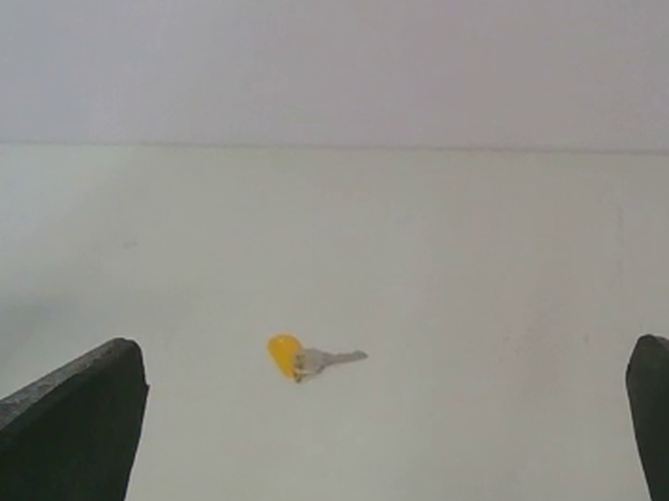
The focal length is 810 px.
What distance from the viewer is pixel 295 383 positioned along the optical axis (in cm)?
56.3

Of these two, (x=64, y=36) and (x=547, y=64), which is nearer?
(x=547, y=64)

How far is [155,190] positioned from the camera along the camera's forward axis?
800mm

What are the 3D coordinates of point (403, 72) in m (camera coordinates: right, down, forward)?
(0.065, -0.166, 0.752)

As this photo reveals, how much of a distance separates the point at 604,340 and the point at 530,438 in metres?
0.102

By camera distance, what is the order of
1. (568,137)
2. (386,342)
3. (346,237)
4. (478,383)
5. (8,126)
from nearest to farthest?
1. (478,383)
2. (386,342)
3. (346,237)
4. (568,137)
5. (8,126)

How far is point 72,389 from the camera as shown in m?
0.118

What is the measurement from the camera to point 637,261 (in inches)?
24.07

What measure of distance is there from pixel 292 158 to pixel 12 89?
31.5 centimetres

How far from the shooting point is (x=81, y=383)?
121 millimetres

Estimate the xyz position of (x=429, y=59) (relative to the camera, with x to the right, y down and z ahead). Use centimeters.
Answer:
(8.8, -17.5, 73.7)

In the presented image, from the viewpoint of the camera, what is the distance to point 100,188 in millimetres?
815

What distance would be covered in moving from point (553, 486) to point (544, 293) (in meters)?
0.174

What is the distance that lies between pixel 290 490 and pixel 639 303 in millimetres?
284

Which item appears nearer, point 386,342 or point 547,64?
point 386,342

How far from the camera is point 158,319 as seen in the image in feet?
2.105

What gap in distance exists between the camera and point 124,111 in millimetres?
859

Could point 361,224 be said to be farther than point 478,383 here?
Yes

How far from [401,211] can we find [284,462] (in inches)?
10.85

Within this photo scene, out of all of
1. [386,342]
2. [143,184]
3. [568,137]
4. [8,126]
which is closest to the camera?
[386,342]

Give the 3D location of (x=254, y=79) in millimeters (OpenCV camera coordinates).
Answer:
(-76, -166, 797)

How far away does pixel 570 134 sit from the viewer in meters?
0.743

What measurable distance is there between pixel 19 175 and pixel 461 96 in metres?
0.462
